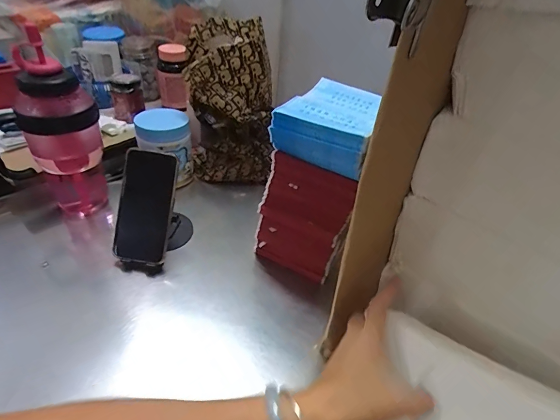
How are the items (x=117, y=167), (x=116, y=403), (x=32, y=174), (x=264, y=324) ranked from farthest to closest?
(x=117, y=167), (x=32, y=174), (x=264, y=324), (x=116, y=403)

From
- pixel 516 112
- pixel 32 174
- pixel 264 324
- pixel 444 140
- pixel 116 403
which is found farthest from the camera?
pixel 32 174

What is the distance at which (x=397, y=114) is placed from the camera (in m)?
0.29

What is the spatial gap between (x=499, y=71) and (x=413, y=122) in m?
0.09

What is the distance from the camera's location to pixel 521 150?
0.34 meters

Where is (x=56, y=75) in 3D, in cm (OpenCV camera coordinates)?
(-31.8, -19.2, 52.0)

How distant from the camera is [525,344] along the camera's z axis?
351 millimetres

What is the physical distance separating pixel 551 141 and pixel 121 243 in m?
0.54

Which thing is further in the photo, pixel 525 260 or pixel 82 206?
pixel 82 206

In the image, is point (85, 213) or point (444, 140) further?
point (85, 213)

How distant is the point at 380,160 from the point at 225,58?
0.41 metres

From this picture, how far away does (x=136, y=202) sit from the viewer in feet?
1.76

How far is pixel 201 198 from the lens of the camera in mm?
723

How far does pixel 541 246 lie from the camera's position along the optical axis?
0.35 metres

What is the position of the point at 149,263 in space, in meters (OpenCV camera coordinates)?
(-0.195, 0.080, 0.546)

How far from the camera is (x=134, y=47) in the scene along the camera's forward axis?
0.84 meters

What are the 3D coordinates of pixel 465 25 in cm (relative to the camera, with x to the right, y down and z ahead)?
(15.2, -15.2, 30.0)

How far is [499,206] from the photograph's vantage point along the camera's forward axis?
14.21 inches

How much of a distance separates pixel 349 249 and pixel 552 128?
21.1 centimetres

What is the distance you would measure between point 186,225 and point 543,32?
538 millimetres

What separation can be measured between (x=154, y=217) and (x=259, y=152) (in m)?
0.27

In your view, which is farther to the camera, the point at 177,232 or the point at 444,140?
the point at 177,232

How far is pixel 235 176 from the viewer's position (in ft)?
2.43
